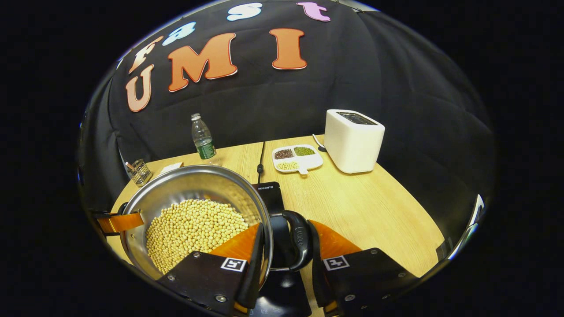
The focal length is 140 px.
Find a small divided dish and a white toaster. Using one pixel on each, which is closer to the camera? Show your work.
Small divided dish: pixel (310, 161), depth ≈ 42.8 cm
White toaster: pixel (353, 138), depth ≈ 29.5 cm
Compare the depths: 29.5 < 42.8
Closer: white toaster
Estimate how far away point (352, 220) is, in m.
0.243
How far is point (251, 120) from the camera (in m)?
0.627
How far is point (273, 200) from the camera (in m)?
0.262
